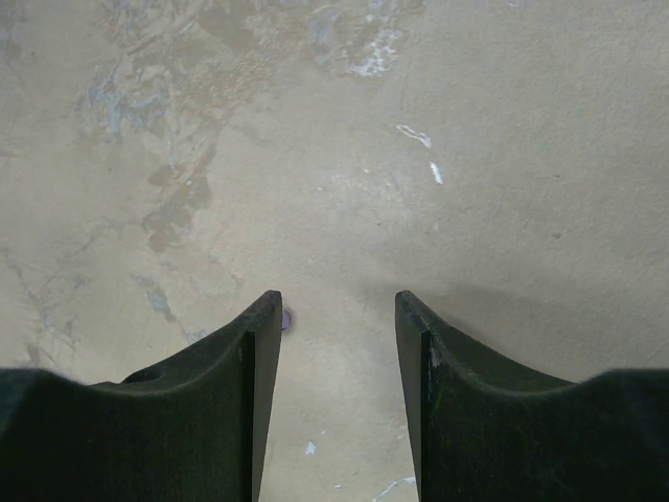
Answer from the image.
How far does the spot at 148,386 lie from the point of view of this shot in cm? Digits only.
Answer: 6
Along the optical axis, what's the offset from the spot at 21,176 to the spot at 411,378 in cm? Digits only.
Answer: -17
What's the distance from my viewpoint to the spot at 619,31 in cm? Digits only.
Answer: 14
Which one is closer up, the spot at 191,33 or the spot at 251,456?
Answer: spot at 251,456
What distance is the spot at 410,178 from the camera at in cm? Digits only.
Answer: 18
